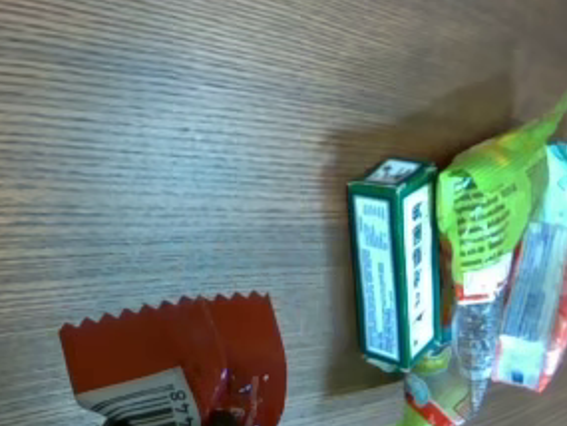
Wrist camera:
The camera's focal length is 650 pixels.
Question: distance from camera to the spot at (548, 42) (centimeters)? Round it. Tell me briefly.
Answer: Seen from the camera, the spot at (548, 42) lies at a depth of 41cm.

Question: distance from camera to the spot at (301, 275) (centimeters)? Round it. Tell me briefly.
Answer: Seen from the camera, the spot at (301, 275) lies at a depth of 29cm.

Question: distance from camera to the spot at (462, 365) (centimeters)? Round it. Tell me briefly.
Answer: Seen from the camera, the spot at (462, 365) lies at a depth of 32cm.

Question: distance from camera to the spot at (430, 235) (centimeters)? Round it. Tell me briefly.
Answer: Seen from the camera, the spot at (430, 235) lies at a depth of 30cm.

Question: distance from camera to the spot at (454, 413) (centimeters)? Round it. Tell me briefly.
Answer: Seen from the camera, the spot at (454, 413) lies at a depth of 32cm.

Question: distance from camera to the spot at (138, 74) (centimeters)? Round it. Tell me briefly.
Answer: Seen from the camera, the spot at (138, 74) lies at a depth of 21cm.

